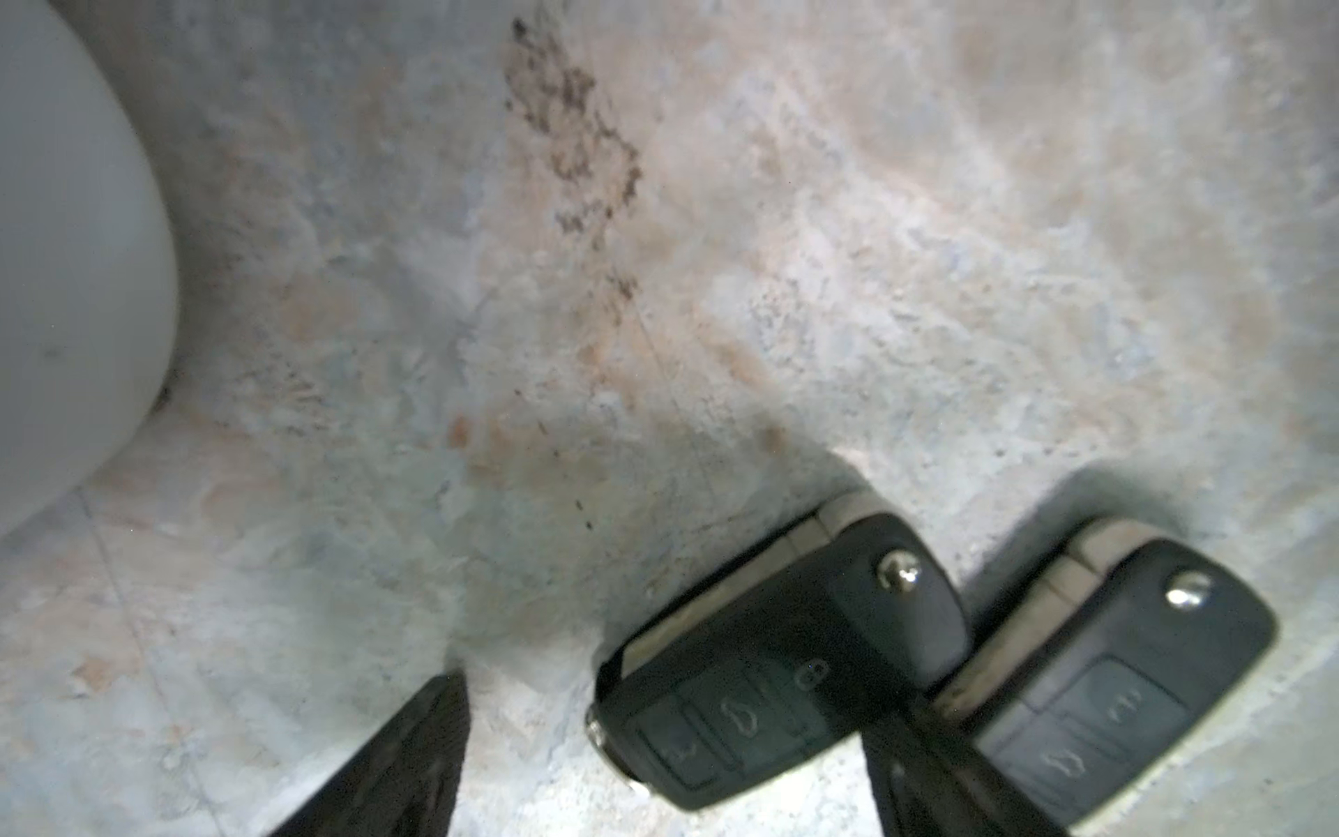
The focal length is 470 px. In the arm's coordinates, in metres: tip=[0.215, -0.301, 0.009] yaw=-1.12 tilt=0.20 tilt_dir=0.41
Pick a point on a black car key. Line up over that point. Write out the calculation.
Black car key: pixel (783, 655)
Where the gripper would land: (661, 689)
Error right in the image ≈ 0.021 m
Error up in the image ≈ 0.018 m
Image right, in the arm's axes = (cos(yaw), sin(yaw)) = (cos(-1.12), sin(-1.12)) = (0.436, -0.900)
Image up, in the arm's axes = (-sin(yaw), cos(yaw)) = (0.900, 0.436)
Move = error right · image right + error up · image up = 0.021 · (0.436, -0.900) + 0.018 · (0.900, 0.436) = (0.025, -0.011) m
New position = tip + move = (0.215, -0.301) + (0.025, -0.011) = (0.240, -0.312) m
Length of the move = √(0.025² + (-0.011)²) = 0.027 m
Lined up to begin with (within 0.02 m)? 0.027 ≥ 0.02, so no
